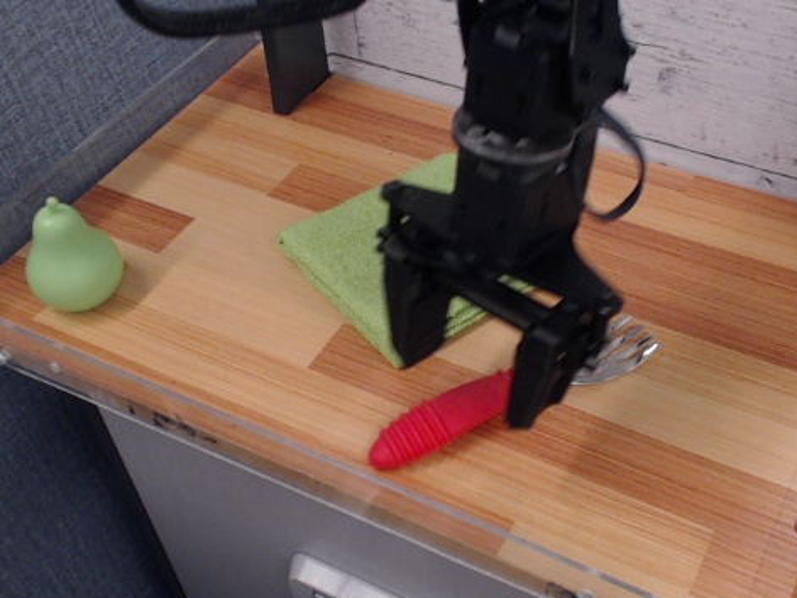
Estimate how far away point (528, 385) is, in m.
0.361
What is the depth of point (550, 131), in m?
0.326
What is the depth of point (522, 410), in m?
0.370
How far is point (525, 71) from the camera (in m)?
0.308
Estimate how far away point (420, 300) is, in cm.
38.8
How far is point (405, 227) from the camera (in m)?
0.380
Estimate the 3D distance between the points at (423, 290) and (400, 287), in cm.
1.1
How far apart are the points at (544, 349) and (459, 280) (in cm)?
4.5
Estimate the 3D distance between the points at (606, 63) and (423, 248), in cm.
10.1
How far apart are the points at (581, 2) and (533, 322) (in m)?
0.113
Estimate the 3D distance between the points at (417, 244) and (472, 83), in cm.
7.6
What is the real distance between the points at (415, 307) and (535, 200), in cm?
7.4
